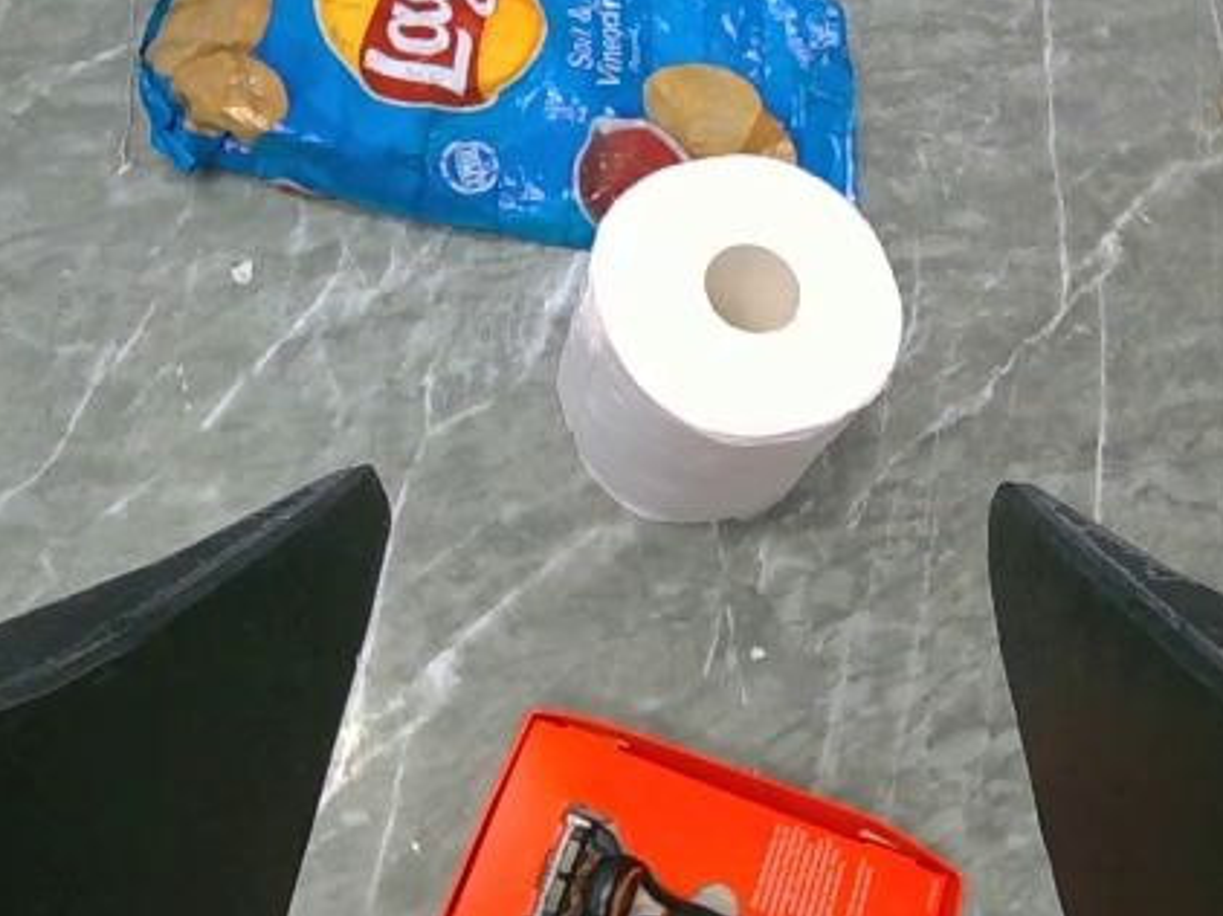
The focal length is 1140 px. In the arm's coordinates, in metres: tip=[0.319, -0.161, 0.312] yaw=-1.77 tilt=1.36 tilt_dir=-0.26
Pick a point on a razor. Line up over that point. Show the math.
Razor: pixel (598, 891)
Going straight down, the gripper lands at: (497, 775)
Error right in the picture ≈ 0.038 m
Error up in the picture ≈ -0.035 m
Picture right, in the arm's axes = (cos(yaw), sin(yaw)) = (cos(-1.77), sin(-1.77)) = (-0.198, -0.980)
Picture up, in the arm's axes = (-sin(yaw), cos(yaw)) = (0.980, -0.198)
Move = error right × picture right + error up × picture up = 0.038 × (-0.198, -0.980) + (-0.035) × (0.980, -0.198) = (-0.042, -0.030) m
New position = tip + move = (0.319, -0.161) + (-0.042, -0.030) = (0.277, -0.191) m
Length of the move = √((-0.042)² + (-0.030)²) = 0.052 m
Lined up before moving (within 0.02 m)? 0.052 ≥ 0.02, so no
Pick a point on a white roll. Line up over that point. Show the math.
White roll: pixel (740, 317)
Going straight down, the gripper lands at: (497, 775)
Error right in the picture ≈ 0.066 m
Error up in the picture ≈ 0.152 m
Picture right, in the arm's axes = (cos(yaw), sin(yaw)) = (cos(-1.77), sin(-1.77)) = (-0.198, -0.980)
Picture up, in the arm's axes = (-sin(yaw), cos(yaw)) = (0.980, -0.198)
Move = error right × picture right + error up × picture up = 0.066 × (-0.198, -0.980) + 0.152 × (0.980, -0.198) = (0.136, -0.095) m
New position = tip + move = (0.319, -0.161) + (0.136, -0.095) = (0.455, -0.256) m
Length of the move = √(0.136² + (-0.095)²) = 0.166 m
Lined up before moving (within 0.02 m)? 0.166 ≥ 0.02, so no
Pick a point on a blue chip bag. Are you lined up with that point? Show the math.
Blue chip bag: pixel (372, 44)
Going straight down, the gripper lands at: (497, 775)
Error right in the picture ≈ -0.082 m
Error up in the picture ≈ 0.282 m
Picture right, in the arm's axes = (cos(yaw), sin(yaw)) = (cos(-1.77), sin(-1.77)) = (-0.198, -0.980)
Picture up, in the arm's axes = (-sin(yaw), cos(yaw)) = (0.980, -0.198)
Move = error right × picture right + error up × picture up = -0.082 × (-0.198, -0.980) + 0.282 × (0.980, -0.198) = (0.293, 0.025) m
New position = tip + move = (0.319, -0.161) + (0.293, 0.025) = (0.612, -0.136) m
Length of the move = √(0.293² + 0.025²) = 0.294 m
Lined up (within 0.02 m)? 0.294 ≥ 0.02, so no
